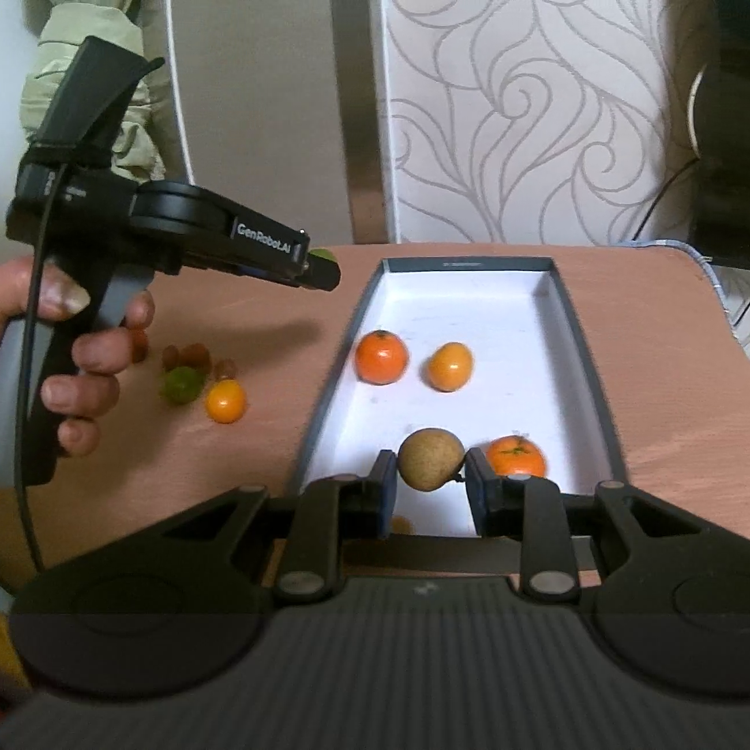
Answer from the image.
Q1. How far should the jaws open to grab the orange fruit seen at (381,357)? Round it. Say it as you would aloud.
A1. Four centimetres.

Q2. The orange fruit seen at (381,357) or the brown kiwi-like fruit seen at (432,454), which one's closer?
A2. The brown kiwi-like fruit.

